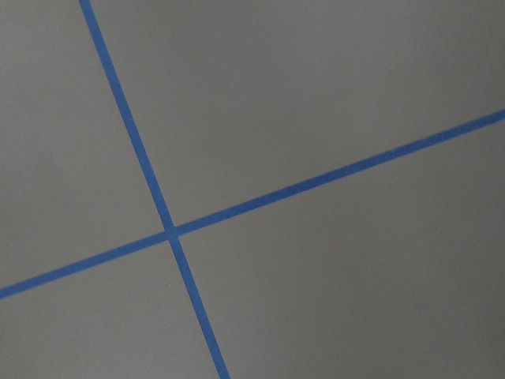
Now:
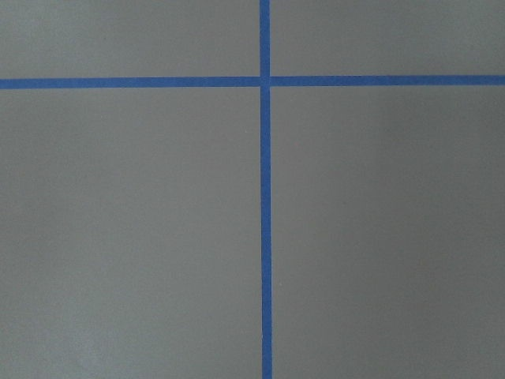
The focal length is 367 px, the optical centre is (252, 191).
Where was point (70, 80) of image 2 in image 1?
out of view
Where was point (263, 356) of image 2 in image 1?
out of view
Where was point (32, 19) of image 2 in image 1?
out of view
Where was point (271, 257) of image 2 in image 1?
[223, 359]
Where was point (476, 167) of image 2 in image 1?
[388, 212]
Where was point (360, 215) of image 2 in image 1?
[294, 292]
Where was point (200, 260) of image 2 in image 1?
out of view
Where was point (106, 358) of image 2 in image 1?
out of view
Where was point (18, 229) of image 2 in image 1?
out of view
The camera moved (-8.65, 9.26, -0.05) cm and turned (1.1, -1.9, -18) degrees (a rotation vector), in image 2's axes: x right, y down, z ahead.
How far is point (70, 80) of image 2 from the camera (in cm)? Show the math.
In image 1: out of view, so can't triangulate
Estimated depth ≈ 35.6 cm
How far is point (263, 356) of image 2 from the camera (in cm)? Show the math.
In image 1: out of view, so can't triangulate
Estimated depth ≈ 36.5 cm
